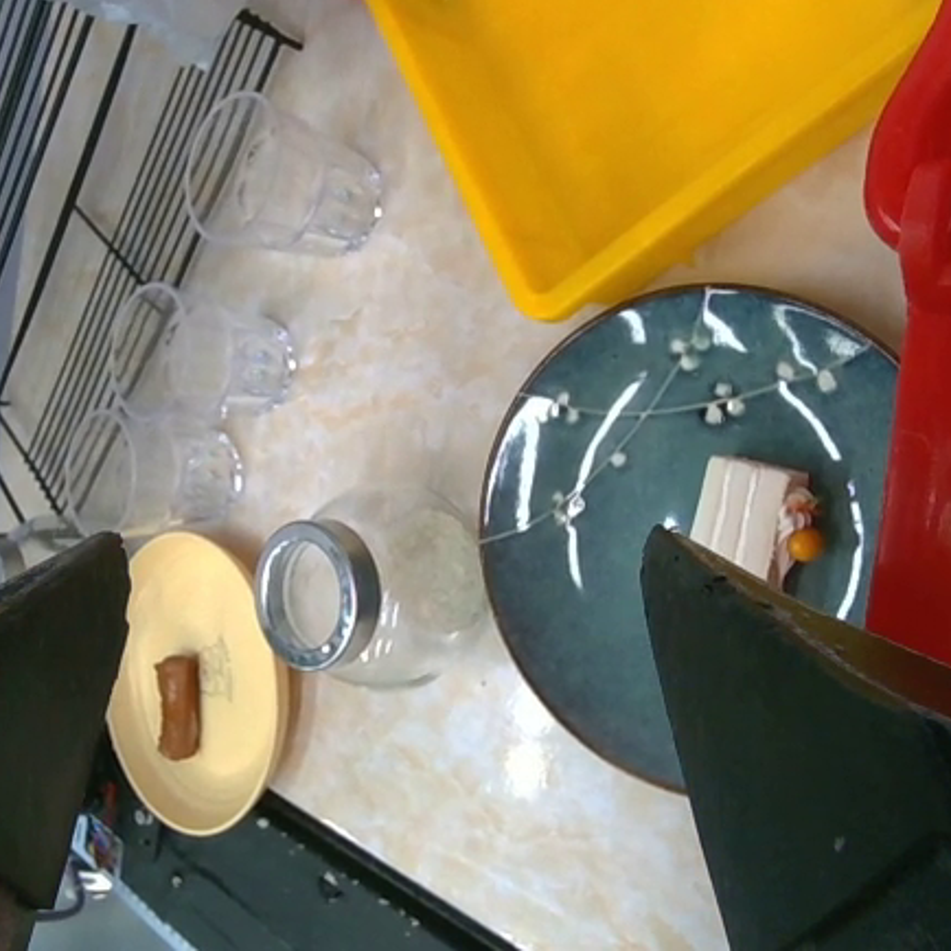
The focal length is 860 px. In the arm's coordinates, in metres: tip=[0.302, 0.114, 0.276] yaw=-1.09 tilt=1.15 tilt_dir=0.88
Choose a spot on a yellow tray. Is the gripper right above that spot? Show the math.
Yellow tray: pixel (625, 64)
Where the gripper would land: (790, 547)
Gap right in the image ≈ -0.072 m
Gap up in the image ≈ 0.232 m
Image right, in the arm's axes = (cos(yaw), sin(yaw)) = (cos(-1.09), sin(-1.09)) = (0.462, -0.887)
Image up, in the arm's axes = (-sin(yaw), cos(yaw)) = (0.887, 0.462)
Move = gap right · image right + gap up · image up = -0.072 · (0.462, -0.887) + 0.232 · (0.887, 0.462) = (0.173, 0.171) m
New position = tip + move = (0.302, 0.114) + (0.173, 0.171) = (0.475, 0.285) m
Length of the move = √(0.173² + 0.171²) = 0.243 m
Lined up (within 0.02 m)? 0.243 ≥ 0.02, so no
